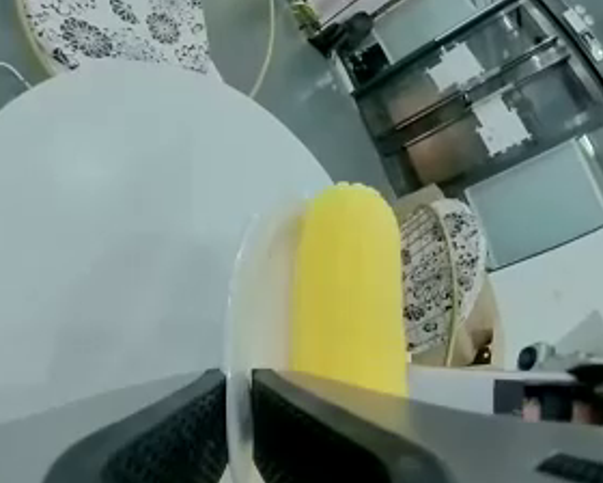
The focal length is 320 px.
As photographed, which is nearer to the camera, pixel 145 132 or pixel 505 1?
pixel 145 132

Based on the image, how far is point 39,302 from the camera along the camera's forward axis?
0.395ft

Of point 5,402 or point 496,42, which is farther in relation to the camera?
point 496,42

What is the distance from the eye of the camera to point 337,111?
10.902 feet

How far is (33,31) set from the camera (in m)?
0.280

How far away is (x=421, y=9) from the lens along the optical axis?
11.672 feet

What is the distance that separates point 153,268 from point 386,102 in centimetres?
420.0

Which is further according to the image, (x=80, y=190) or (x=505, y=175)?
(x=505, y=175)

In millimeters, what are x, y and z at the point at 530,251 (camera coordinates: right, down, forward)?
(2362, 133, 3135)

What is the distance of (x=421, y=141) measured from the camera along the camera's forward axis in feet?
12.003

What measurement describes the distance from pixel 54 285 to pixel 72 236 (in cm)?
2.9

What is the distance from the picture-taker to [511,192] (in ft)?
10.556

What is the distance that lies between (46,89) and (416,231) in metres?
0.834

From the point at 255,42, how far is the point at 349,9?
2.025m

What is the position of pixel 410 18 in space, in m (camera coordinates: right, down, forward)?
(1.506, -2.793, 3.636)

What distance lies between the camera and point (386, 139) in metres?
3.854

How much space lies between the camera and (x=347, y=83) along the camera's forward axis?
4.032 meters

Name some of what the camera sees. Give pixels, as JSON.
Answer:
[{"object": "cob", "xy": [349, 292]}]
